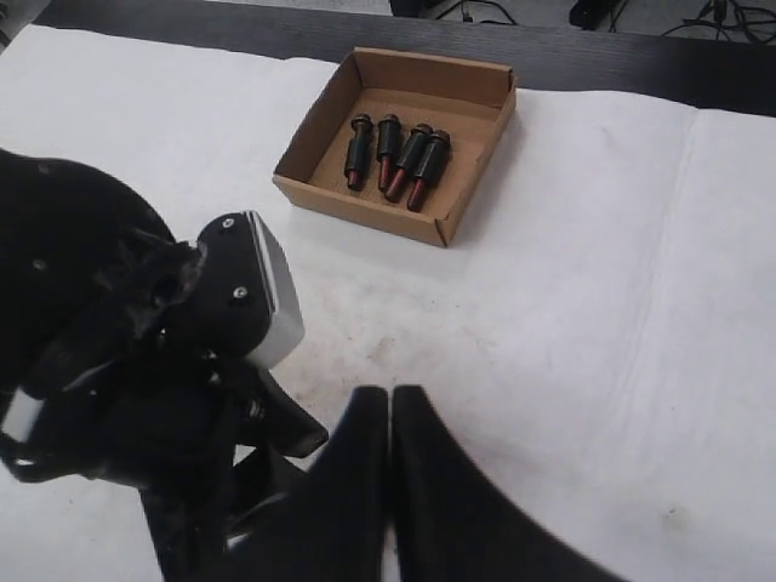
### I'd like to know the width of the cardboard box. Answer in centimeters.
16.4

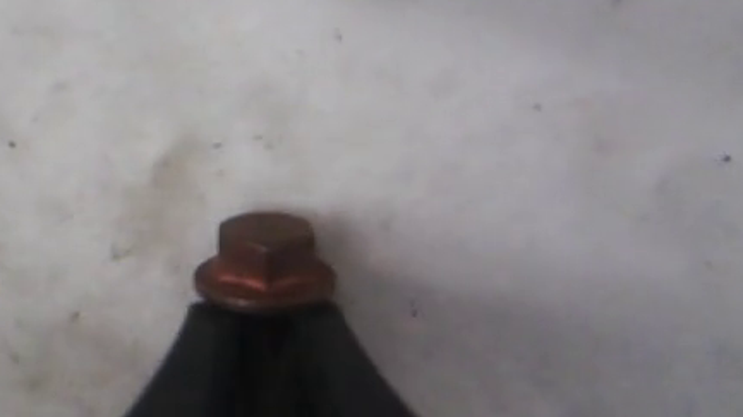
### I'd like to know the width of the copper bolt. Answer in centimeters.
1.6

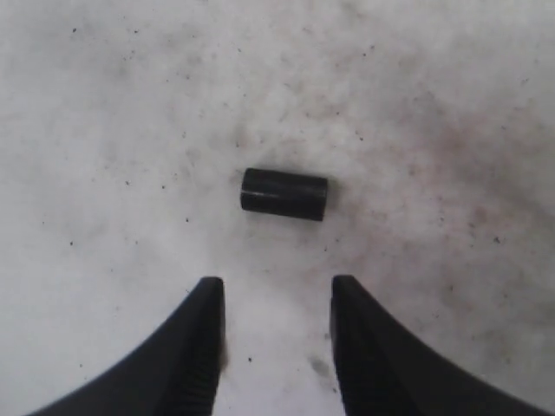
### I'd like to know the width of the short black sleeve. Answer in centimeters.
1.7

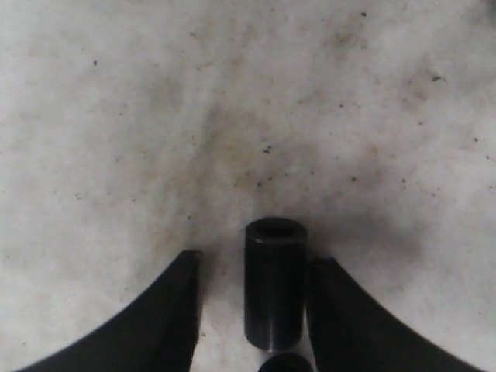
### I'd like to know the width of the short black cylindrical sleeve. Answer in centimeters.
1.8

